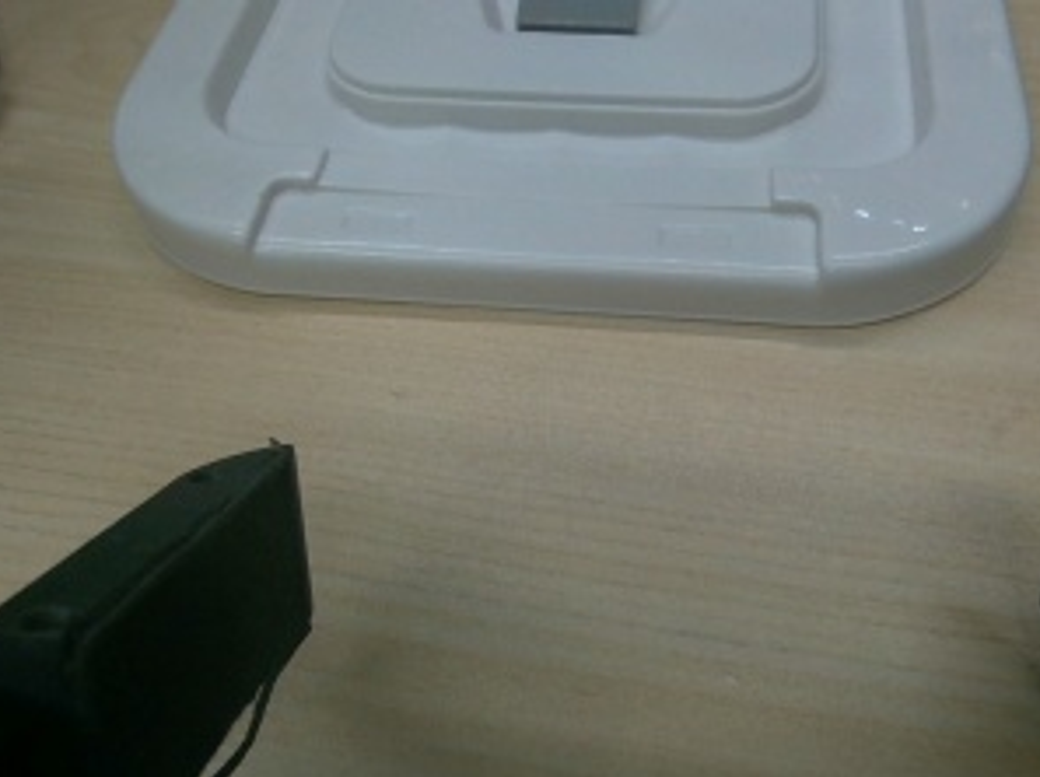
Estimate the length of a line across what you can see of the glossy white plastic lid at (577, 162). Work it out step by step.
Physical span ≈ 15.7 cm
Opposite edges: (120, 162), (1027, 162)
Span in the image = 1027 - 120 = 907 px
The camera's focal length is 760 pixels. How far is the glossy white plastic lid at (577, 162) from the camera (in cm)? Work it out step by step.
Distance = focal length × physical span / span in the image = 760 × 15.7 / 907 = 13.2 cm
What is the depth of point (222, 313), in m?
0.134
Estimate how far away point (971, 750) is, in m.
0.096
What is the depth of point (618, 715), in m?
0.099
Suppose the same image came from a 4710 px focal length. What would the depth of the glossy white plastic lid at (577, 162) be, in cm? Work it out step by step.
Distance = focal length × physical span / span in the image = 4710 × 15.7 / 907 = 81.5 cm
